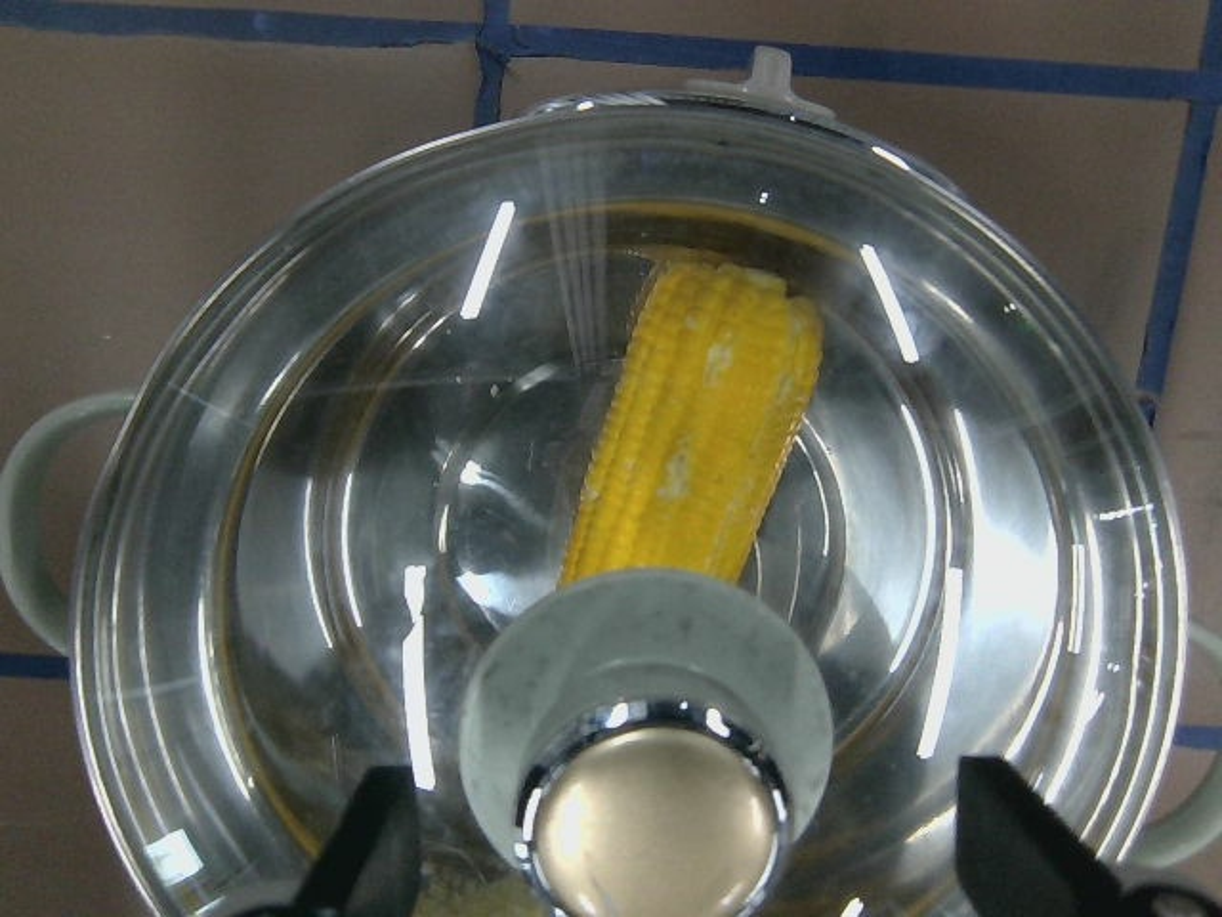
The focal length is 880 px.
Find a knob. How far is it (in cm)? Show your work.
Pixel: (650, 814)
Edges: (527, 820), (785, 820)
Size in the image = 785 - 527 = 258 px
Real size ≈ 4.1 cm
Distance = focal length * real size / size in the image = 880 * 4.1 / 258 = 14.0 cm
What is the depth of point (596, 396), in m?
0.28
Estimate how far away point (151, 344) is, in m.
0.32
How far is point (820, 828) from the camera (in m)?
0.27
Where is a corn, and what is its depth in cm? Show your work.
Pixel: (695, 440)
Edges: (608, 411), (782, 468)
Size in the image = sqrt((782 - 608)^2 + (468 - 411)^2) = 183 px
Real size ≈ 4.9 cm
Distance = focal length * real size / size in the image = 880 * 4.9 / 183 = 23.6 cm
